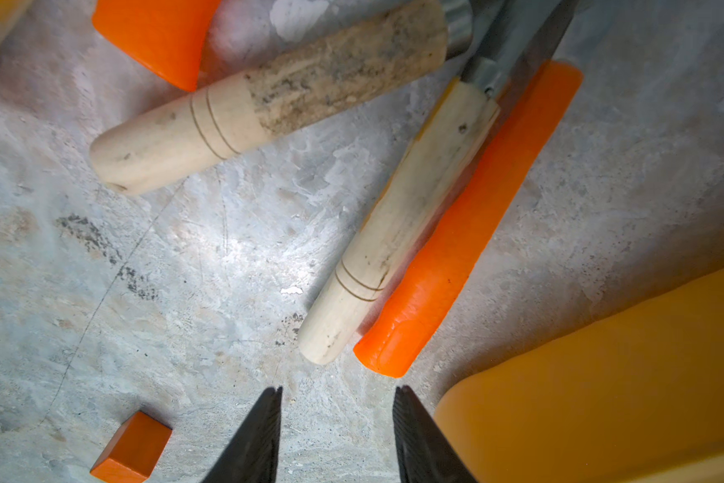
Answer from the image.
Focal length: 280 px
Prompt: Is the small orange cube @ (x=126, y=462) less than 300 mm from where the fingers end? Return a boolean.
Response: True

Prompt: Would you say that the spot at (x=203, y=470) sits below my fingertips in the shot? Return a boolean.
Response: True

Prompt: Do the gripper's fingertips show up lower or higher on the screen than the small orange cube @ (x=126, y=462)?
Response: Higher

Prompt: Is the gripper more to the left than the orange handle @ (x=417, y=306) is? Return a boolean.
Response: True

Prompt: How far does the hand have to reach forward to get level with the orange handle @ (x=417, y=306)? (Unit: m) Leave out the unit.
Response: 0.041

